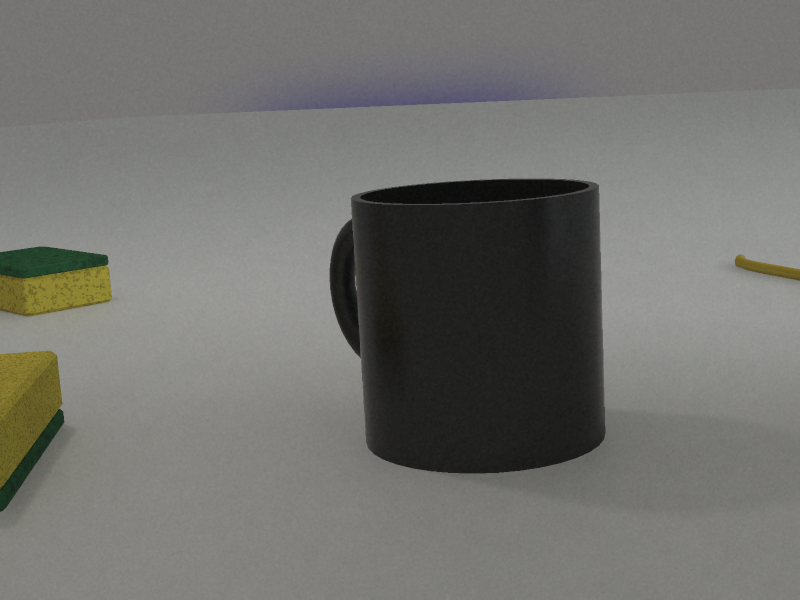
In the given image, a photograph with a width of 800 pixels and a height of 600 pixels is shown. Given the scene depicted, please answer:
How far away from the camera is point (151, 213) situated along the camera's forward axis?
1.222 metres

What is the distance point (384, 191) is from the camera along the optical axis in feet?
1.367

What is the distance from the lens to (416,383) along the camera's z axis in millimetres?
371

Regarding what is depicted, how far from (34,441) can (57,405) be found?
4.1cm

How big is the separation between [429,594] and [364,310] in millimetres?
122

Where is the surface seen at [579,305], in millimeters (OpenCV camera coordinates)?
(56, 2, 373)

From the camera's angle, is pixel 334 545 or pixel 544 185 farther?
pixel 544 185

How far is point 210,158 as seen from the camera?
213.7 centimetres

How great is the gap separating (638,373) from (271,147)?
198.1 centimetres

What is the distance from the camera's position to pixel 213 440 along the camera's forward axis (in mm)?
420

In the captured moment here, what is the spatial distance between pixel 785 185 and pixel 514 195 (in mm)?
793

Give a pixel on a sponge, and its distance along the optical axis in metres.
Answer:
(52, 280), 0.685 metres

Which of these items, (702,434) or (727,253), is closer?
(702,434)

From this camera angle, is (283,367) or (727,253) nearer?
(283,367)

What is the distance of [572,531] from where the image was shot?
1.046ft

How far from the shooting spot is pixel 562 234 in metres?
0.364

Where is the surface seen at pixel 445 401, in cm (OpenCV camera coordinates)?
(1.4, 3.1, 36.7)

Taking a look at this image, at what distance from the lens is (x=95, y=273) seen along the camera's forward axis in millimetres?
703
